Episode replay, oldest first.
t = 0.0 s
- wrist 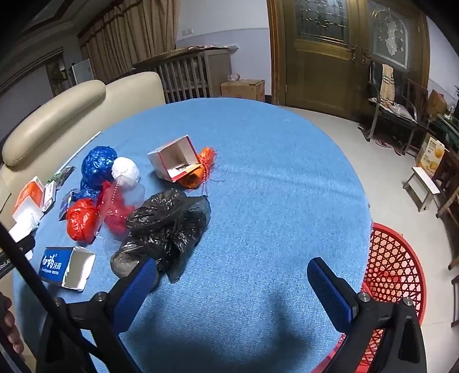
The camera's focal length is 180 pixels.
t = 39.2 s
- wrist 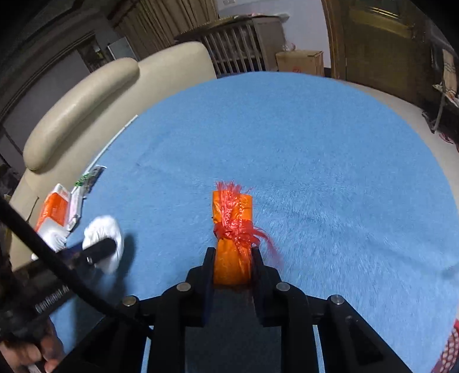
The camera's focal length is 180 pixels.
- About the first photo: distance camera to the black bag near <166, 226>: 16.0 centimeters
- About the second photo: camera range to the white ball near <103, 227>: 16.2 centimeters
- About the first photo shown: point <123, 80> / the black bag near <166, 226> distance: 88.3 centimeters
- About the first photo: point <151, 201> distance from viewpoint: 17.7 centimeters
